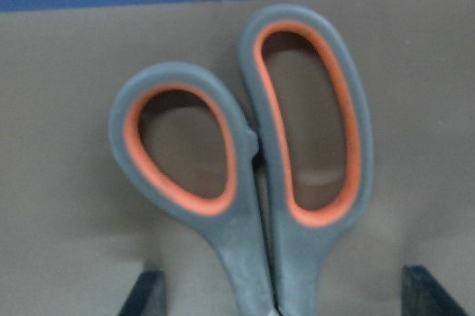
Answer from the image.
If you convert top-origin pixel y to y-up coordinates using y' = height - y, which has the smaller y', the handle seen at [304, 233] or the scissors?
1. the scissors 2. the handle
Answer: 1. the scissors
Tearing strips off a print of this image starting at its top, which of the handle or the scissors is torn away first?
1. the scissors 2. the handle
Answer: 2. the handle
